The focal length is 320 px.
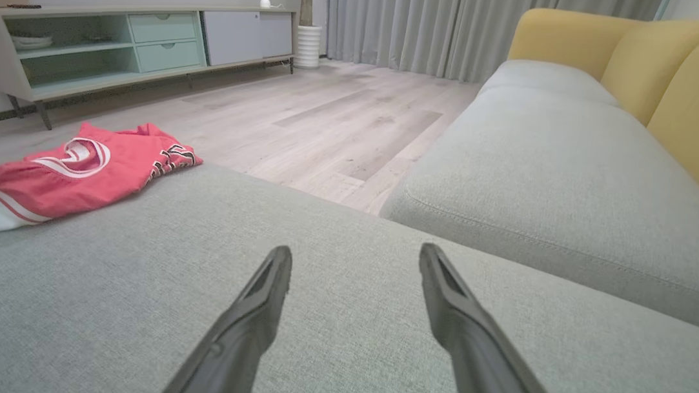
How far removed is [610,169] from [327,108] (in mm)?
1777

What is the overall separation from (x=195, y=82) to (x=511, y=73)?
219.7cm

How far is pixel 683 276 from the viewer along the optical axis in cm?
37.3

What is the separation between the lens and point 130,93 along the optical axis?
2131 mm

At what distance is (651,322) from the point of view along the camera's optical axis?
0.872 feet

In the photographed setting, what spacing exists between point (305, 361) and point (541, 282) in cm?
23.9

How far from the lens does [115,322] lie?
21.5 centimetres

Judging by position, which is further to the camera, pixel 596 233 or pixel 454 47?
pixel 454 47

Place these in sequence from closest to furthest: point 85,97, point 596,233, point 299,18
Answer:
1. point 596,233
2. point 85,97
3. point 299,18

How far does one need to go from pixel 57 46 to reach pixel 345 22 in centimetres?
289.6

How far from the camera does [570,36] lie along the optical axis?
215.0cm

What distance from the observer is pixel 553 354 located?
216mm

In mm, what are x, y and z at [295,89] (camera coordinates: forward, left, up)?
(2546, 418, 822)

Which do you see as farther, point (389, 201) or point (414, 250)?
point (389, 201)

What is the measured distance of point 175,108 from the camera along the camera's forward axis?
6.405ft

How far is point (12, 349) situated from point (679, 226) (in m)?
0.755

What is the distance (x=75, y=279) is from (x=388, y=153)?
1392mm

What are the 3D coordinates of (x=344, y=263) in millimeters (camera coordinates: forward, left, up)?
(287, 4, -62)

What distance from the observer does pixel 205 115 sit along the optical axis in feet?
6.123

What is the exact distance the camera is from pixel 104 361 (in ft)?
0.622

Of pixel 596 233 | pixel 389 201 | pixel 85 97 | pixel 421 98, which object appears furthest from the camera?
pixel 421 98

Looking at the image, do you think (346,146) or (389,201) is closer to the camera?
(389,201)

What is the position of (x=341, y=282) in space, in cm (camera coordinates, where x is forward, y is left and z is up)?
(26.4, 0.7, -7.3)
